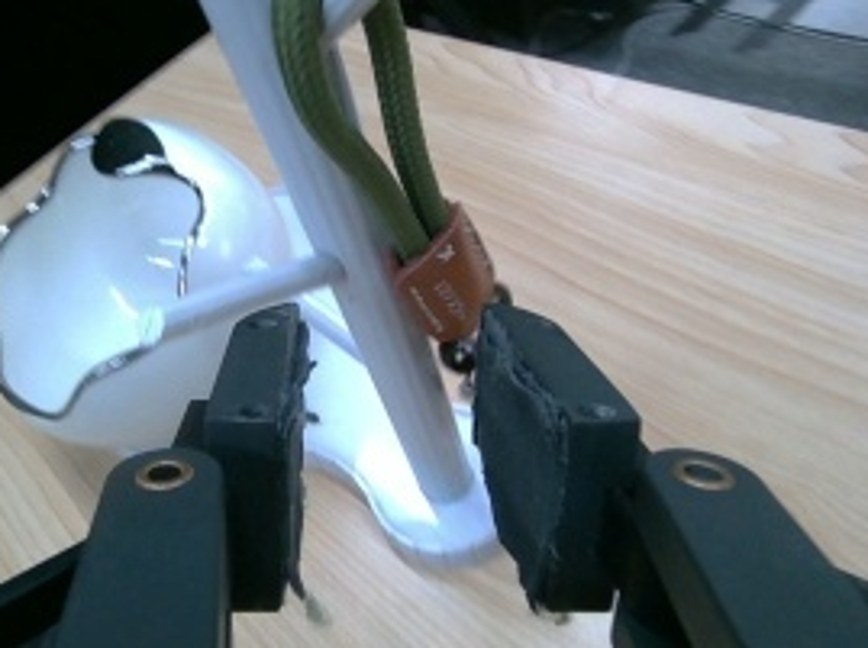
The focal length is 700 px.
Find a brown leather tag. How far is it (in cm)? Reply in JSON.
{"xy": [443, 278], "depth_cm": 16.4}
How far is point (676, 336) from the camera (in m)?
0.275
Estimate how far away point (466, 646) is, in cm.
22.9
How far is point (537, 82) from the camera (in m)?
0.399
